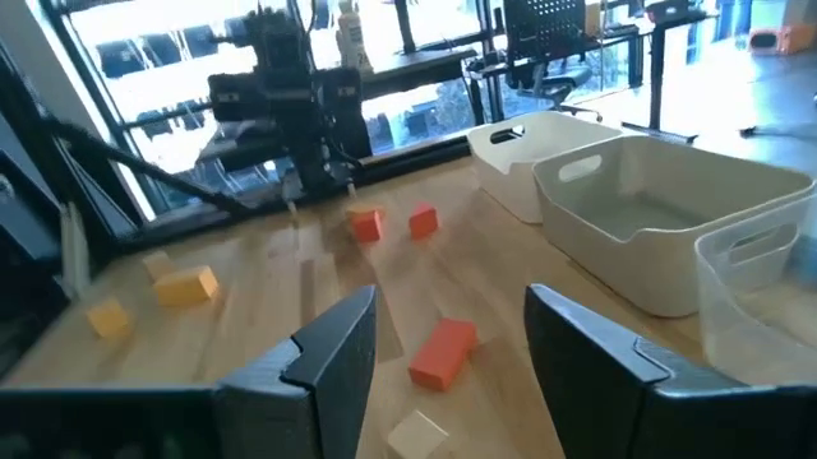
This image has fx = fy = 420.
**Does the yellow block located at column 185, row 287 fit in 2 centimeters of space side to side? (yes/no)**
No.

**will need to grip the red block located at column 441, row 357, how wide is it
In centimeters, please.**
The red block located at column 441, row 357: about 3.3 centimeters.

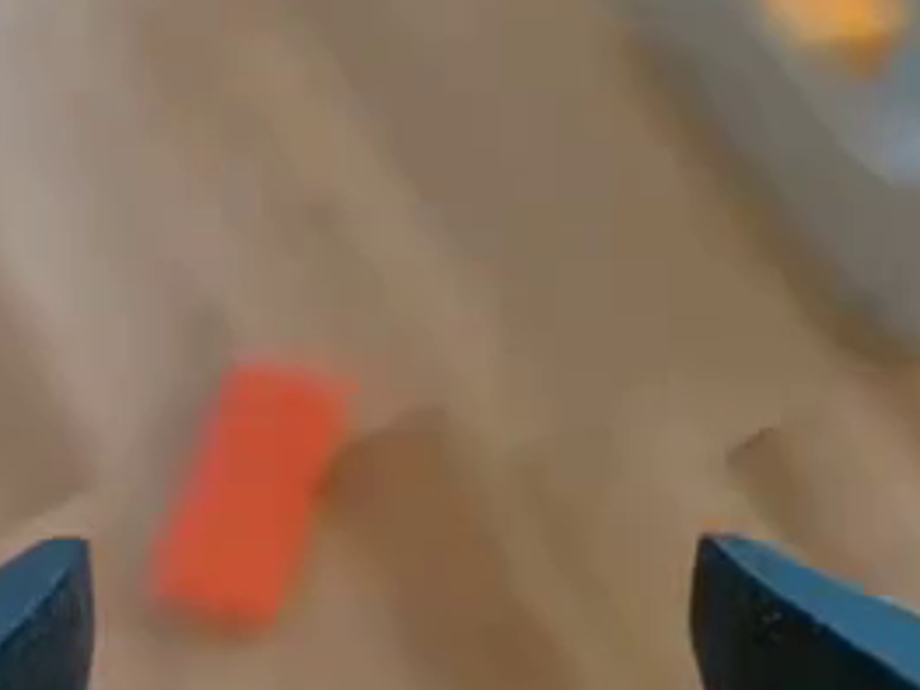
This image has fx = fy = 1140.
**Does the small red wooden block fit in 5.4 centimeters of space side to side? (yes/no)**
Yes.

